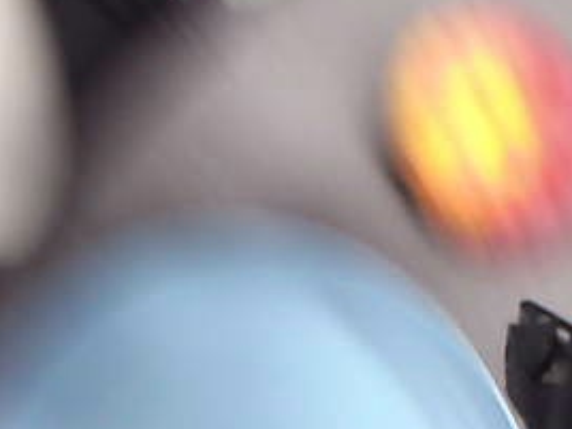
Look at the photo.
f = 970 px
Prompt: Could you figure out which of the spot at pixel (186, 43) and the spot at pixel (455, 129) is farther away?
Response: the spot at pixel (186, 43)

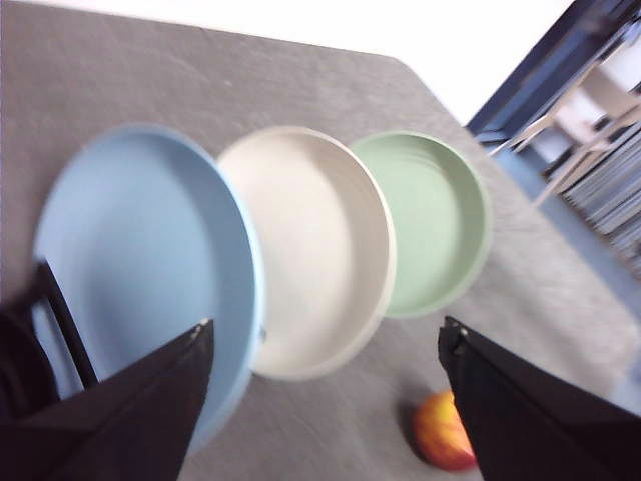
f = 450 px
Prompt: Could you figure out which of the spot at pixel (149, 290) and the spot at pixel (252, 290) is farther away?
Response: the spot at pixel (149, 290)

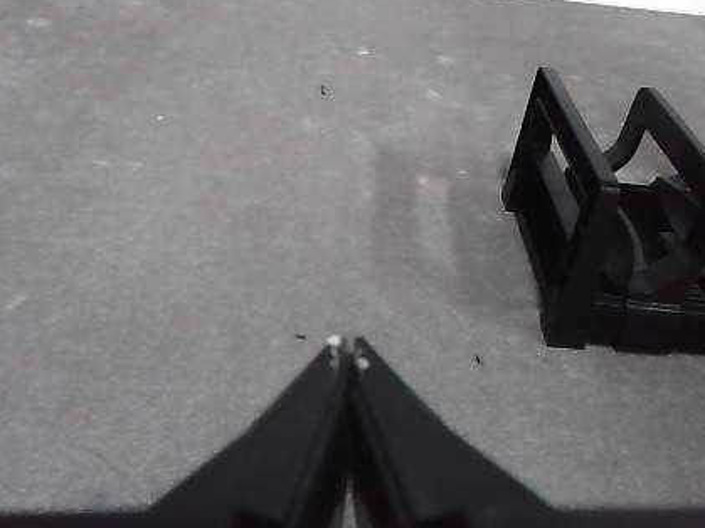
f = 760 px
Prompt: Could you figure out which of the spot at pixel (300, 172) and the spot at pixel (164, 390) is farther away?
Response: the spot at pixel (300, 172)

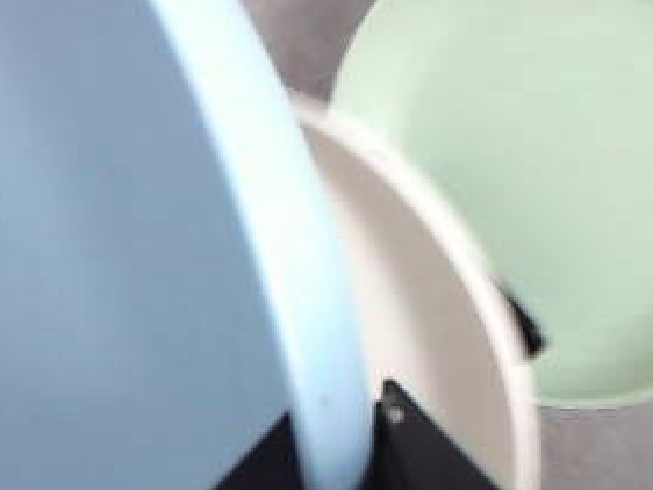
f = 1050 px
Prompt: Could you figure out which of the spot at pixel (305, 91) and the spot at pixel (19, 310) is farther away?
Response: the spot at pixel (305, 91)

